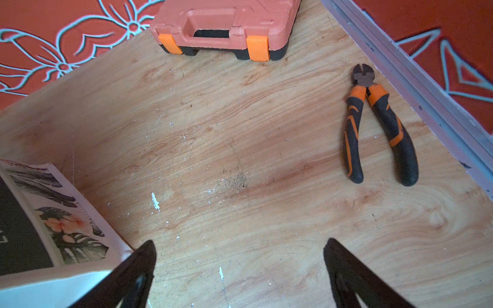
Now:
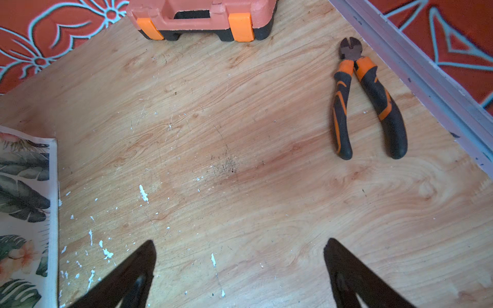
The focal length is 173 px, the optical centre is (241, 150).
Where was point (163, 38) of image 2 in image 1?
[182, 53]
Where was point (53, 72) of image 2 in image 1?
[75, 78]
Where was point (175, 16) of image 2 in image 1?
[195, 34]
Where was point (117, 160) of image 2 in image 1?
[132, 166]
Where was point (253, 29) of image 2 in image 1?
[269, 51]
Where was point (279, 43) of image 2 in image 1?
[293, 64]
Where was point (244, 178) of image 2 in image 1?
[255, 193]
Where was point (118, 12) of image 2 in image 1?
[139, 25]
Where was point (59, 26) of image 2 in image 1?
[85, 36]
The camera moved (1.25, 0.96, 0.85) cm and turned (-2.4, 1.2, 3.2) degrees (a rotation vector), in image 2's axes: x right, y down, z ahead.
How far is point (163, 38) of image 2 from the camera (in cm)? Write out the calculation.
Same point in image 1: (182, 53)
Lens distortion: small, but non-square pixels can throw off triangulation
Estimated depth ≈ 34.2 cm
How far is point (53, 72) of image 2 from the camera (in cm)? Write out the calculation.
Same point in image 1: (75, 78)
Lens distortion: small, but non-square pixels can throw off triangulation
Estimated depth ≈ 43.6 cm
